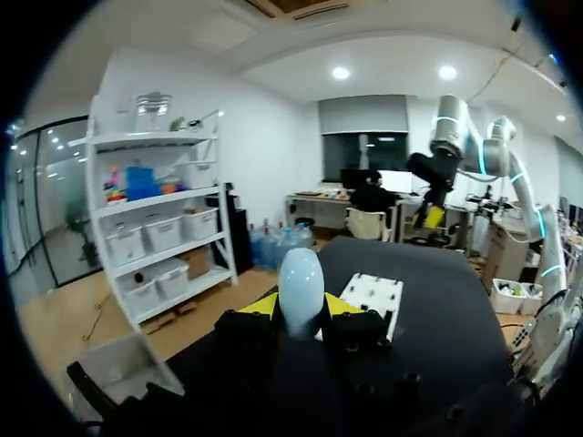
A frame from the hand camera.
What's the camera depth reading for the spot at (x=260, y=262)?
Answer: approximately 216 centimeters
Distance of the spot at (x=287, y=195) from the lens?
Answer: approximately 308 centimeters
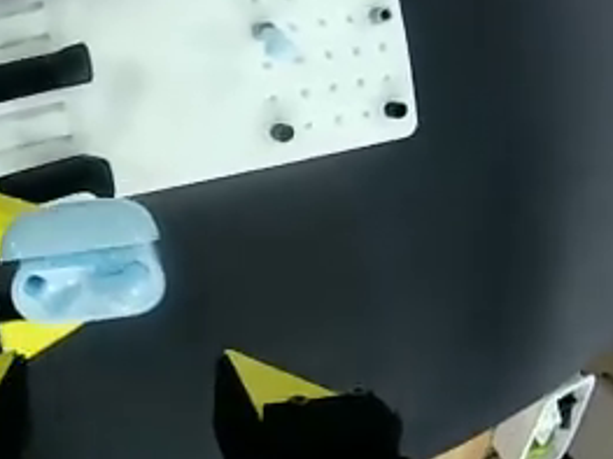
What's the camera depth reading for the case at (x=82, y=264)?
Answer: approximately 14 centimeters
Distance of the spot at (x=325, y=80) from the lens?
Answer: approximately 29 centimeters
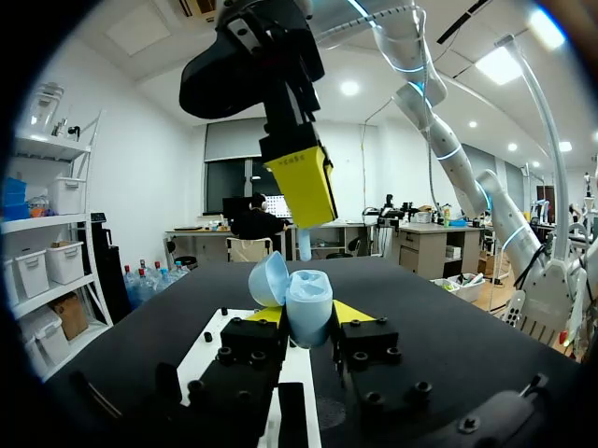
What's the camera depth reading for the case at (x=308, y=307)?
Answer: approximately 8 centimeters
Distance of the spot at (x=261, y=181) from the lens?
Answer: approximately 302 centimeters
